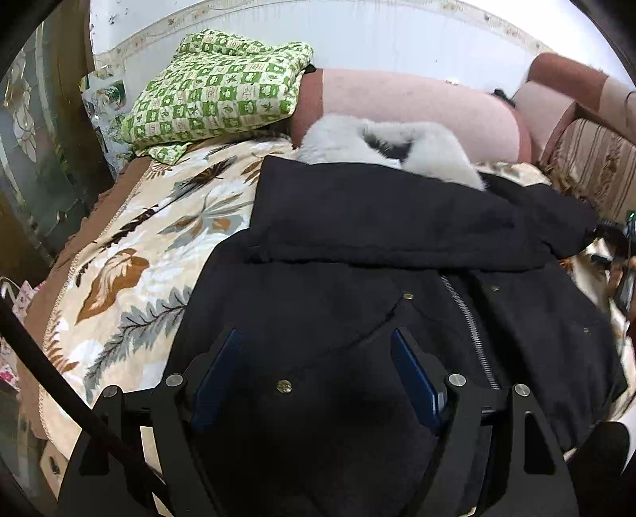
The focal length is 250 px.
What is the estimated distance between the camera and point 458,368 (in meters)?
0.17

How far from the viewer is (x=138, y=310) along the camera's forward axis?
0.23m

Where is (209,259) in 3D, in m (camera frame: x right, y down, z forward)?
(-0.113, -0.006, 0.239)

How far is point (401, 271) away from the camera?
260 millimetres

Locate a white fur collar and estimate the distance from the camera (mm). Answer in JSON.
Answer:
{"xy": [390, 147], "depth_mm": 454}

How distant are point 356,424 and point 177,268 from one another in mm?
268

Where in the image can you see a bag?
(20,294)

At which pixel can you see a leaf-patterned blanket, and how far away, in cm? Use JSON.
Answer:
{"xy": [131, 259], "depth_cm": 28.9}

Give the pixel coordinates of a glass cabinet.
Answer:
(36, 131)

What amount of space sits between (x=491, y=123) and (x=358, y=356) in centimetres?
77.3

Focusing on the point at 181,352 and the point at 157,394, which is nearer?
the point at 157,394

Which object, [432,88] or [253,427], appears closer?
[253,427]

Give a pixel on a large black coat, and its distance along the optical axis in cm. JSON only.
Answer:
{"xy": [398, 255], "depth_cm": 25.2}

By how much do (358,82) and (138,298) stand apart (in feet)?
2.25

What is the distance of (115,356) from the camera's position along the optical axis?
0.634ft

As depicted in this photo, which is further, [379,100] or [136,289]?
[379,100]

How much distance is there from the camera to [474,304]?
9.00 inches

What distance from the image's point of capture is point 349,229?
0.814 feet

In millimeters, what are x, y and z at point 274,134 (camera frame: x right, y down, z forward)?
(-114, -356, 591)

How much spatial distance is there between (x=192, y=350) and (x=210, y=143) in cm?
57.8

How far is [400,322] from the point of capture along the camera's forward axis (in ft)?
0.66

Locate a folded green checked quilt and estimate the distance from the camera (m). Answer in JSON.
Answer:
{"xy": [219, 88], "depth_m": 0.421}

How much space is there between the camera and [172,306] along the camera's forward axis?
0.23 m
